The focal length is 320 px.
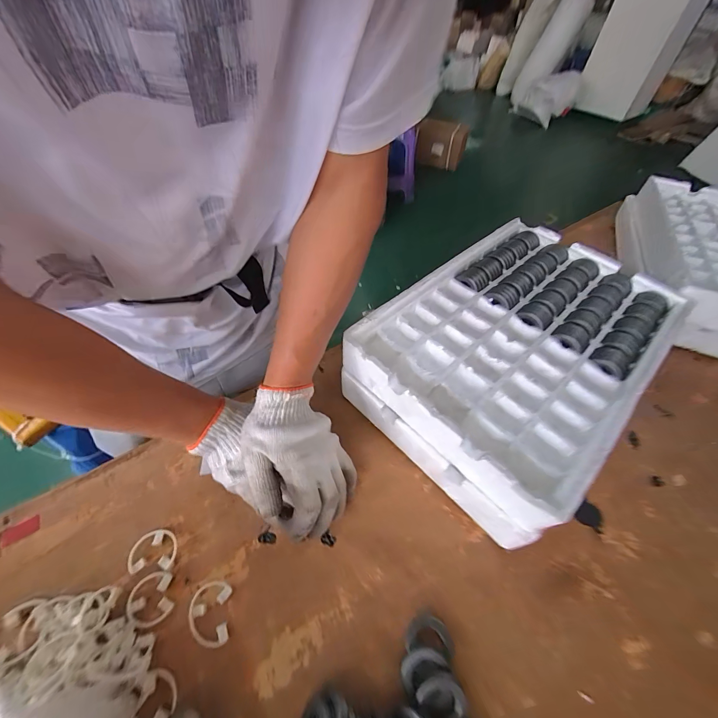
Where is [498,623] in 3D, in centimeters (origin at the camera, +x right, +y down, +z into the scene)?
(13.9, 26.4, 32.1)

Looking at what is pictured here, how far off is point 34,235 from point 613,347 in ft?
1.928

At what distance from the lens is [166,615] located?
314 mm

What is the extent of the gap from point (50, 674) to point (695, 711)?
0.564m

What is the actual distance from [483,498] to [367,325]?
23.4 centimetres

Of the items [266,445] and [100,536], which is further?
[100,536]

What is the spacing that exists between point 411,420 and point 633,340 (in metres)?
0.323

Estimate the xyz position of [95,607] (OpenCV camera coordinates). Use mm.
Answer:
(-251, 237, 307)

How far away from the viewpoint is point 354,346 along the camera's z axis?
1.237ft

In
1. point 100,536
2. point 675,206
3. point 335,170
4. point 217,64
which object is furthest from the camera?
point 675,206

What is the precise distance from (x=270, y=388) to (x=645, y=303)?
1.729ft

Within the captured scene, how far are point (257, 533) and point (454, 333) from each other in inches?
13.41

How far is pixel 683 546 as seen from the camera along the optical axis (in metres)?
0.359

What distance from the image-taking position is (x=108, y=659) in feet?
0.878

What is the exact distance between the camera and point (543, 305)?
455mm

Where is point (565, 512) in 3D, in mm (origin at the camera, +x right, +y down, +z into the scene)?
(178, 131, 276)

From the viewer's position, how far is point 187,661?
0.295 m

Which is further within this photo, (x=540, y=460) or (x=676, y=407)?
(x=676, y=407)

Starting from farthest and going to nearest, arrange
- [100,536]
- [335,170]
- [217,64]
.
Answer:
[100,536]
[335,170]
[217,64]

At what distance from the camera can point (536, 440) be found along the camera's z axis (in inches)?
13.57

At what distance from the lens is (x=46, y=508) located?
1.214ft

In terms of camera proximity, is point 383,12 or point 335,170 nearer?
point 383,12

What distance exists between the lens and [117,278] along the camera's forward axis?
286 mm
